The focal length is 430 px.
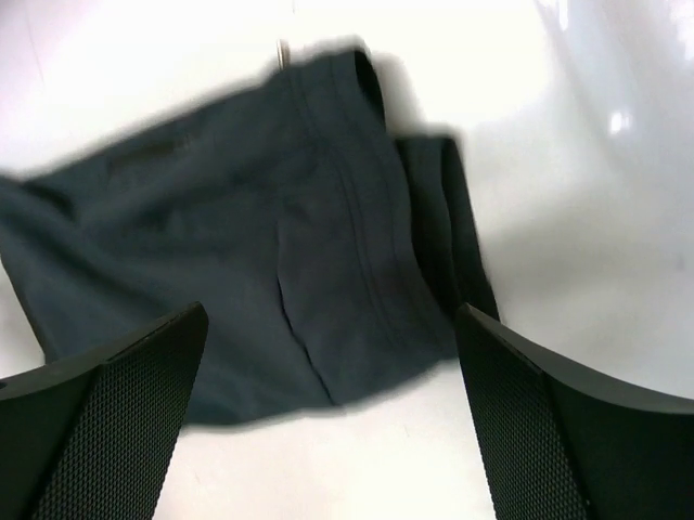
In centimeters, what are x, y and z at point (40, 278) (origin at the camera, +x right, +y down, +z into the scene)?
(-30.7, 1.2, 42.0)

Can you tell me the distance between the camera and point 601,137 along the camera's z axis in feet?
0.69

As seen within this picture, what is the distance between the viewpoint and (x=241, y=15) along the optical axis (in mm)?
265

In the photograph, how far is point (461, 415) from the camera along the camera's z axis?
11.40 inches

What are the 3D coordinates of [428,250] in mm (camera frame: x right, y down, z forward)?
(49, -10, 258)

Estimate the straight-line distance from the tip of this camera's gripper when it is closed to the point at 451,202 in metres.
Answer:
0.13

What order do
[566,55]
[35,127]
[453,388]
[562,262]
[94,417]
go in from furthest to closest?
[35,127], [453,388], [562,262], [566,55], [94,417]

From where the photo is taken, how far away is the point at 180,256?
1.125ft

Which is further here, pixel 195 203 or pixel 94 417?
pixel 195 203

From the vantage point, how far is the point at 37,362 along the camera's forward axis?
0.50 meters

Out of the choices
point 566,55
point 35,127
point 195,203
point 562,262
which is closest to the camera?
point 566,55

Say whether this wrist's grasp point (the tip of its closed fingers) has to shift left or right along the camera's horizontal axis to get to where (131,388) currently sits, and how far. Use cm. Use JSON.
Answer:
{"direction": "left", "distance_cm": 4.5}

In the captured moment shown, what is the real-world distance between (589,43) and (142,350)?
229 mm

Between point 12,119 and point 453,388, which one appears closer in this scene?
point 453,388

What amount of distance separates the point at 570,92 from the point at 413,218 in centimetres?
10.3

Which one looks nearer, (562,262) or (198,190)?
(562,262)

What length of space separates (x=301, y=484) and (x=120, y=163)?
0.32 m

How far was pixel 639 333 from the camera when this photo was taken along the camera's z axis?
22.9 cm

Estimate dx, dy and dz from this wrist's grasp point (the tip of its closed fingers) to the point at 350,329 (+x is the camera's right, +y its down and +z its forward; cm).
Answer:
(0.9, 2.7, 14.1)

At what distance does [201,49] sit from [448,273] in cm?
22.1

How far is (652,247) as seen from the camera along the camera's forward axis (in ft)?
0.70

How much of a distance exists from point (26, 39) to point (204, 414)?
0.35 m

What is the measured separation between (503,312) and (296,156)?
0.16 metres

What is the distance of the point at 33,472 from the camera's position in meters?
0.07

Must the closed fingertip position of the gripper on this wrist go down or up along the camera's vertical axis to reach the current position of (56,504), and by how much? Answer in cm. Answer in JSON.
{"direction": "down", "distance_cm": 2.6}

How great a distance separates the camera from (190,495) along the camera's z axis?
0.46 m

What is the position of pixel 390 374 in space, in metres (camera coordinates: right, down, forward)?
(0.030, 0.074, 0.292)
